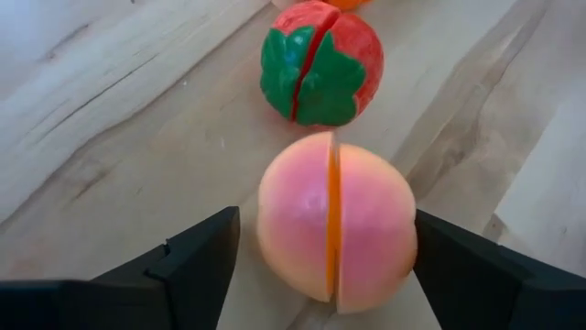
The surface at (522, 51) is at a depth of 6.5 in.
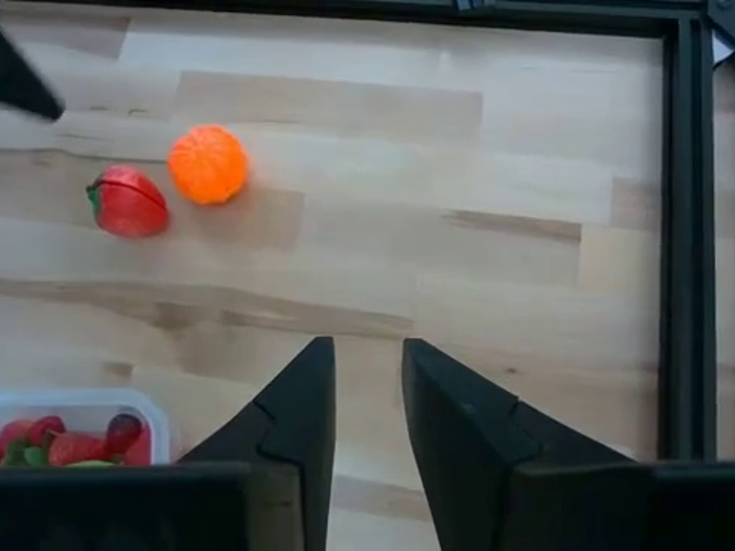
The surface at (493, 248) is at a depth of 12.9 in.
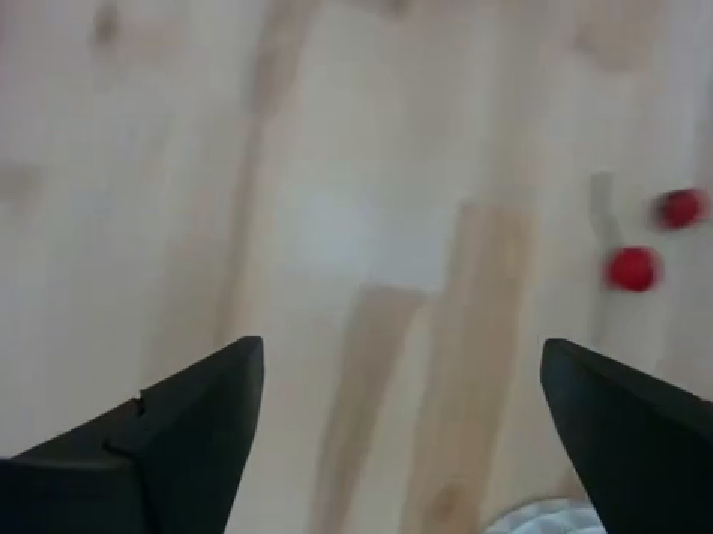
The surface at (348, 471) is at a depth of 9.0 in.
